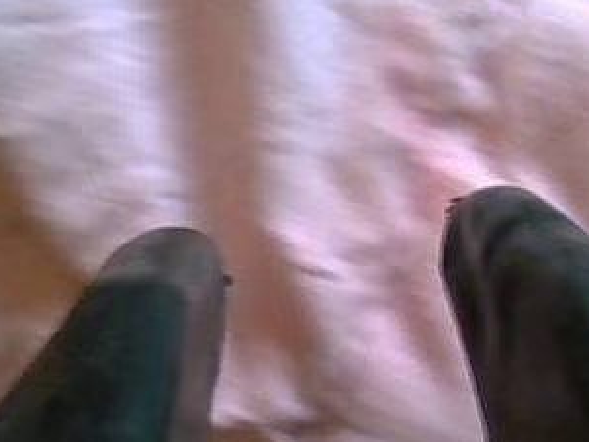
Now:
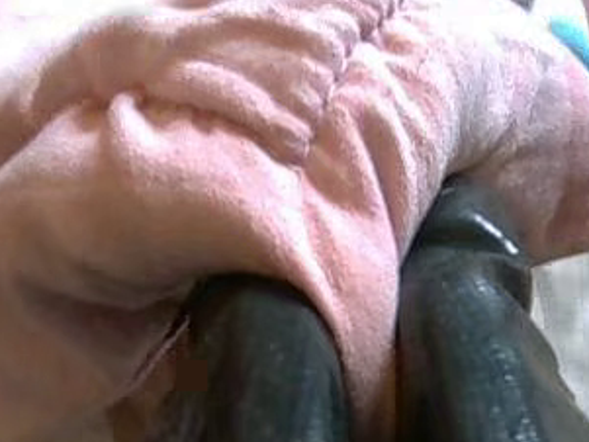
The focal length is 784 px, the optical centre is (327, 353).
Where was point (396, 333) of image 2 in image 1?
moved
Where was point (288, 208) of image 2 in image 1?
moved
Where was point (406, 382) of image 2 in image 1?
on the gripper
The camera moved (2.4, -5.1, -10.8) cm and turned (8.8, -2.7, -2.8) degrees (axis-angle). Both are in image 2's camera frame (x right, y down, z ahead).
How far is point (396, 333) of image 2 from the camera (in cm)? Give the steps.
In image 1: it moved, so can't triangulate
Estimated depth ~ 6.6 cm
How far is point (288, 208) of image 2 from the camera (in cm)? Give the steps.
In image 1: it moved, so can't triangulate
Estimated depth ~ 6.8 cm
